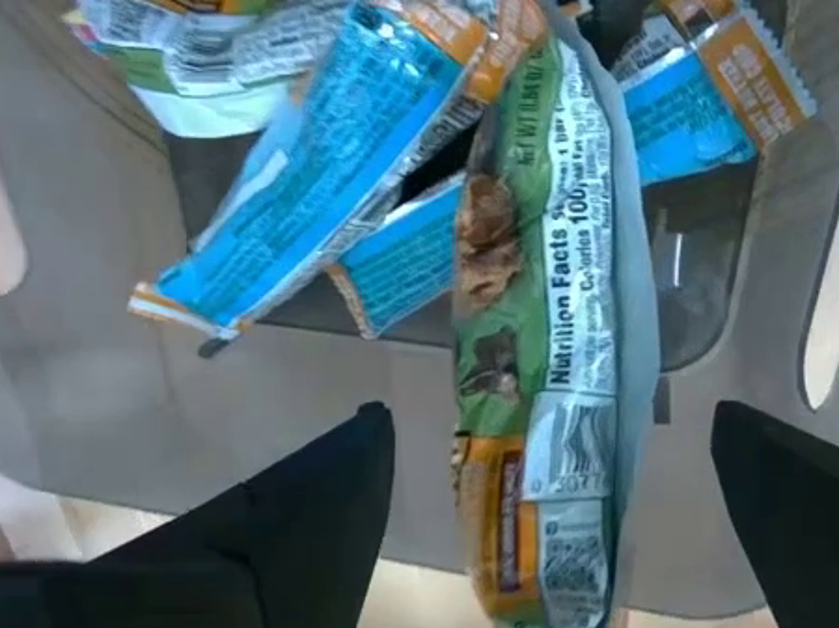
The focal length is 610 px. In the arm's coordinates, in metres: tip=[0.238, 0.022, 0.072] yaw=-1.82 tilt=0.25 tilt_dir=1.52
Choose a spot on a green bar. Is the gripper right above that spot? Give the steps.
Green bar: pixel (543, 354)
Where the gripper would land: (568, 433)
Offset right in the picture ≈ -0.005 m
Offset up in the picture ≈ 0.015 m
Picture right, in the arm's axes = (cos(yaw), sin(yaw)) = (cos(-1.82), sin(-1.82)) = (-0.247, -0.969)
Picture up, in the arm's axes = (-sin(yaw), cos(yaw)) = (0.969, -0.247)
Move = offset right * picture right + offset up * picture up = -0.005 * (-0.247, -0.969) + 0.015 * (0.969, -0.247) = (0.016, 0.001) m
Goal = tip + move = (0.238, 0.022) + (0.016, 0.001) = (0.254, 0.023) m
Length of the move = sqrt(0.016^2 + 0.001^2) = 0.016 m
Lined up (within 0.02 m)? 0.016 < 0.02, so yes
